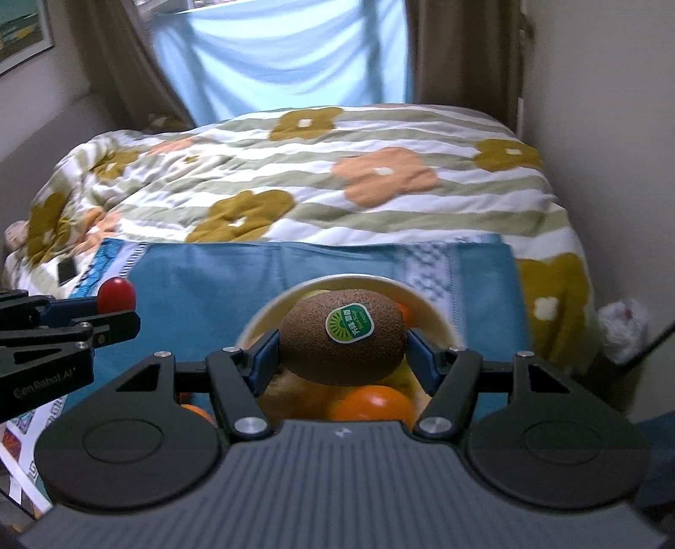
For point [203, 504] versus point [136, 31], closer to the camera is point [203, 504].
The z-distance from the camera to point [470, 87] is 1157 millimeters.
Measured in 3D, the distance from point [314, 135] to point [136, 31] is 1221 millimeters.
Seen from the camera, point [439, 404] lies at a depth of 66 millimeters.
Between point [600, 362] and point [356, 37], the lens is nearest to point [600, 362].
